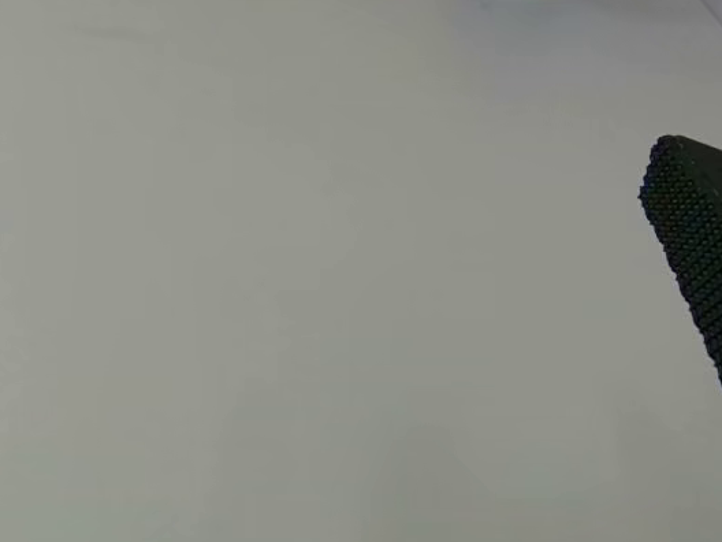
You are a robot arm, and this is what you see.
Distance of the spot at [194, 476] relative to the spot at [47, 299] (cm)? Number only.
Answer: 8.3
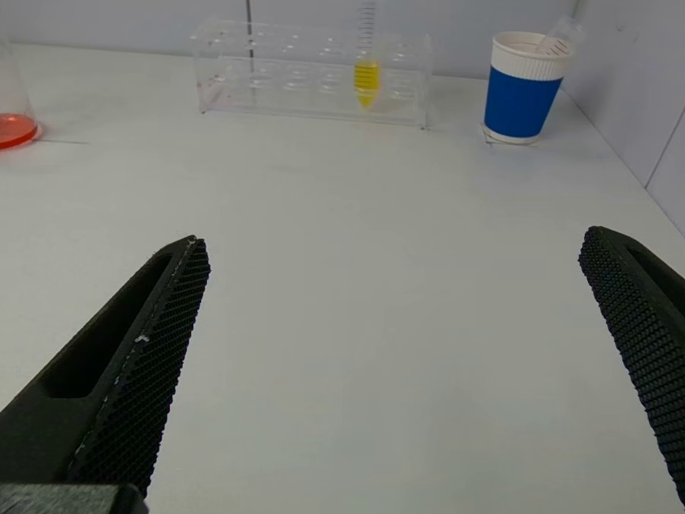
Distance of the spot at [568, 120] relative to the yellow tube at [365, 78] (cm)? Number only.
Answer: 24.3
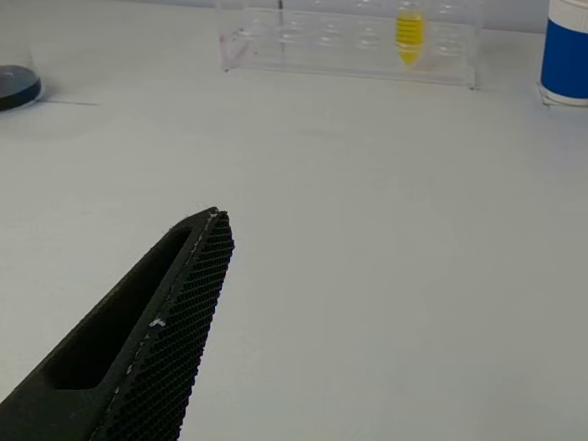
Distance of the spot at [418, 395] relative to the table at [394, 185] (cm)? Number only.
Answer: 17.0
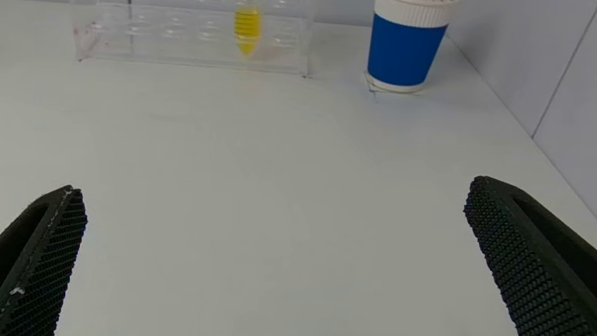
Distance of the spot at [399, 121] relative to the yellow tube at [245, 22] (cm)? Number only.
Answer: 17.7
